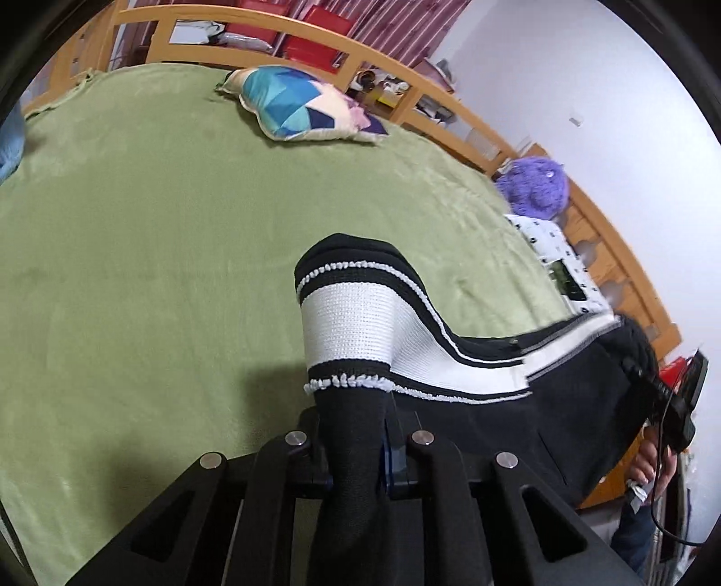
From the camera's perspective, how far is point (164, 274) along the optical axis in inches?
7.72

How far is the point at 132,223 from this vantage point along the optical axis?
0.20m

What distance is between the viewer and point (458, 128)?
165.0cm

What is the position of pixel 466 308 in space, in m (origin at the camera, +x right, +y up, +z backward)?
(0.166, 0.008, -0.398)

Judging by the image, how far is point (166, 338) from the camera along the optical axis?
0.17 m

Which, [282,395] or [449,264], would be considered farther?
[449,264]

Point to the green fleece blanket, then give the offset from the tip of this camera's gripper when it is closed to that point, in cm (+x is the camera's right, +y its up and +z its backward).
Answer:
[134,252], offset (-20.2, 9.1, -5.9)

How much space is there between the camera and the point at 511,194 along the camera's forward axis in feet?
3.86

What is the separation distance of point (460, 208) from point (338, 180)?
413 mm

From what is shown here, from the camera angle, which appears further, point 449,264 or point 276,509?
point 449,264

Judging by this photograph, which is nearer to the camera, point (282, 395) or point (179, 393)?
point (179, 393)

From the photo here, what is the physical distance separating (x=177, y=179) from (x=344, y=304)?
31.3 centimetres

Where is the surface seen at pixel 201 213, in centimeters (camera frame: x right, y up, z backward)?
(-16.6, 10.7, -25.2)

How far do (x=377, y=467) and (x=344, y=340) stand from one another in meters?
0.04

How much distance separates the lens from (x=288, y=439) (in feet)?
0.25

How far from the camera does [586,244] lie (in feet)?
3.35

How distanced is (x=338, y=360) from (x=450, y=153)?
1339mm

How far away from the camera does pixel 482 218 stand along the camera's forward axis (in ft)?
2.44

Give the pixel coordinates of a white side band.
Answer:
(355,333)
